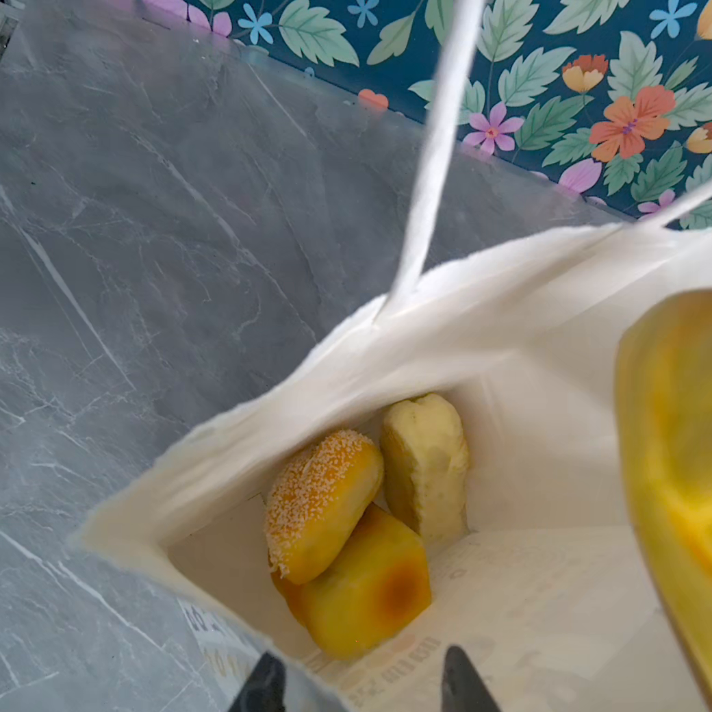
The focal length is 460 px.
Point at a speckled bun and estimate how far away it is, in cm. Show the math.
Location: (326, 483)
Edges: (277, 477), (355, 526)
Apparent size = √((355 − 277)² + (526 − 477)²) = 92 px
True size ≈ 5.0 cm
Depth = focal length × true size / apparent size = 460 × 5.0 / 92 = 25.0 cm
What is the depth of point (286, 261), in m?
0.390
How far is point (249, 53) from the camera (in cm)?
43.8
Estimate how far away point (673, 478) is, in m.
0.099
